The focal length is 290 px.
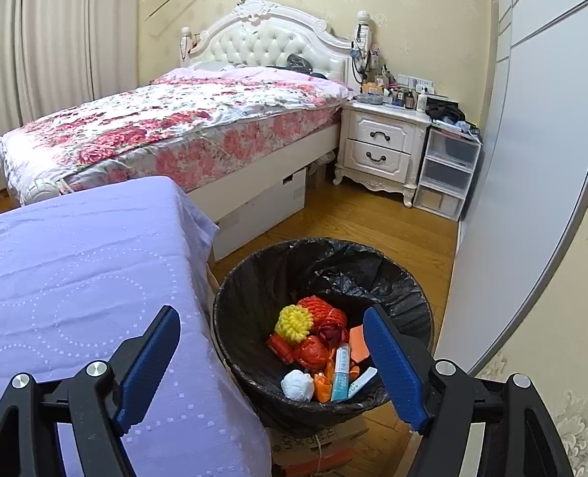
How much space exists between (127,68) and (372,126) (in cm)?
267.1

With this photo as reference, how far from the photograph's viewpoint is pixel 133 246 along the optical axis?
0.292 meters

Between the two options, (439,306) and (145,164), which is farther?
(439,306)

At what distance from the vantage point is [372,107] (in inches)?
60.00

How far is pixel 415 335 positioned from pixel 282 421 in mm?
189

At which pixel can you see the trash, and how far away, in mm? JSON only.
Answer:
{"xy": [314, 351], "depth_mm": 358}

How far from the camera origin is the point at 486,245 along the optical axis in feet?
2.413

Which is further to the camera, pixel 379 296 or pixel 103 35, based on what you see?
pixel 103 35

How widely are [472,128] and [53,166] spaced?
1.963 meters

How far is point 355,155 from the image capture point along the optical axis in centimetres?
171.7

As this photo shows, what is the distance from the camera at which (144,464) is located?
121 mm

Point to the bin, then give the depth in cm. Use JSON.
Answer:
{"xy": [272, 270], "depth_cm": 43.0}

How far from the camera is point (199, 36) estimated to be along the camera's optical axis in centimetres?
223.4

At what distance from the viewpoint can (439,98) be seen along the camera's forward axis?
1.508 m

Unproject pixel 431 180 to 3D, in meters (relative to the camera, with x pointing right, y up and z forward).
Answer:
(0.839, 0.346, 1.601)

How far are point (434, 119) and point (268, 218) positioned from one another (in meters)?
1.113

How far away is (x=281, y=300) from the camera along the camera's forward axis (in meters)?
0.439

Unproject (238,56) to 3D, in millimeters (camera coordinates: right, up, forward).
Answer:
(-450, 1558, 2104)

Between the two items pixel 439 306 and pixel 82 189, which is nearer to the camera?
pixel 82 189
